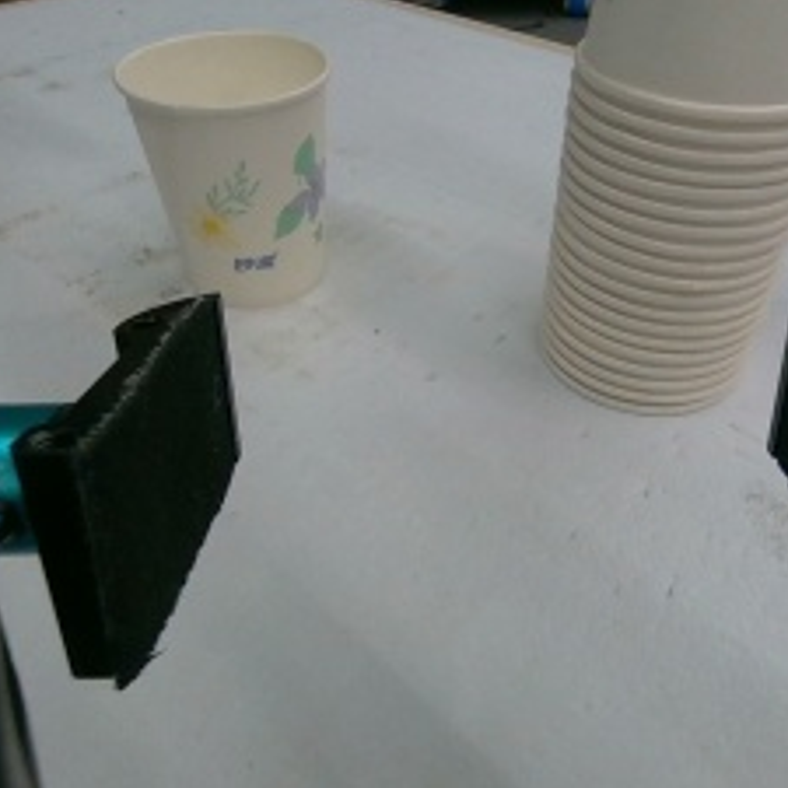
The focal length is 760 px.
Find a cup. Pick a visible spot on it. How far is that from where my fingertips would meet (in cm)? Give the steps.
Where the fingertips would meet: at (503, 425), depth: about 11.2 cm
Cup: at (229, 78), depth: about 28.1 cm
Forward = object depth - fingertip depth = 28.1 - 11.2 = 16.9 cm
Right of the fingertips: about -8.8 cm
Down from the fingertips: about -11.8 cm
Straight-line distance = sqrt(forward^2 + right^2 + down^2) = sqrt(16.9^2 + (-8.8)^2 + (-11.8)^2) = 22.4 cm
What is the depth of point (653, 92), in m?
0.188
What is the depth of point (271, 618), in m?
0.187
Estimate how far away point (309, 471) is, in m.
0.224
